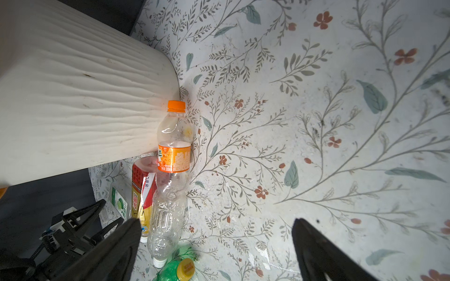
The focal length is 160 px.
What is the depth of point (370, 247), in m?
0.160
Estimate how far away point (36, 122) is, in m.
0.161
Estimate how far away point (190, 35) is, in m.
0.289
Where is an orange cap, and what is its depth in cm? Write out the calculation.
Position in the image: (177, 106)
Edges: (168, 105), (185, 107)
Apparent size = sqrt((185 - 168)^2 + (107 - 105)^2) = 17 px
Physical size ≈ 2.9 cm
Distance = focal length * physical size / apparent size = 160 * 2.9 / 17 = 27.3 cm
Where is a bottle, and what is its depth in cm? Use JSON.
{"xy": [174, 129], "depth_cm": 26.8}
